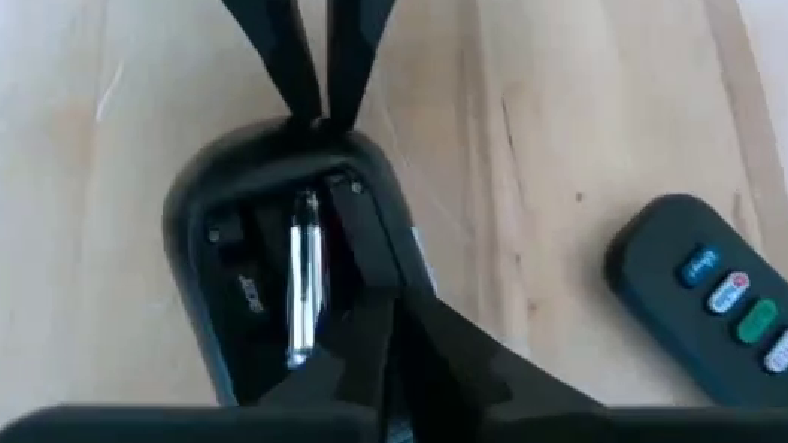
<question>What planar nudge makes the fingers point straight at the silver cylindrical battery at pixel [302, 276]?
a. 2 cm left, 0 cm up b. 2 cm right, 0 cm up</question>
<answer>a. 2 cm left, 0 cm up</answer>
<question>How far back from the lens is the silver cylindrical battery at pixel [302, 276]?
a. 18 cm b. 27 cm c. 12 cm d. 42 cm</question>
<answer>c. 12 cm</answer>
